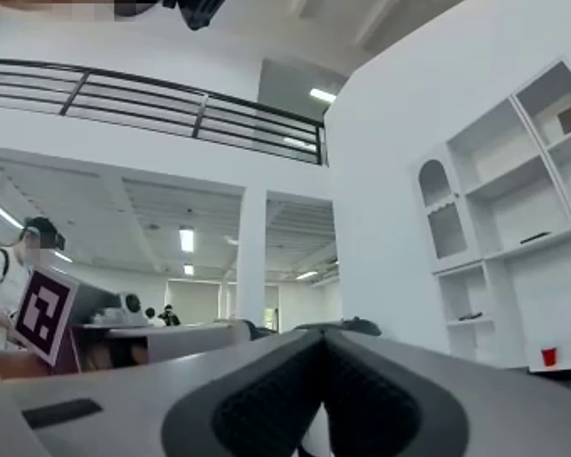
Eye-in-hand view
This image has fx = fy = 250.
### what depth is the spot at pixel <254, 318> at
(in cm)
206 centimeters

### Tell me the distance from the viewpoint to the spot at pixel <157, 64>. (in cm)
297 centimeters

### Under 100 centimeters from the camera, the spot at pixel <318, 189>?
nope

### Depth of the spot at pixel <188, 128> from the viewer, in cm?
264 centimeters

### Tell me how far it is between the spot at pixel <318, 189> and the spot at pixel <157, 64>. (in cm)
283 centimeters

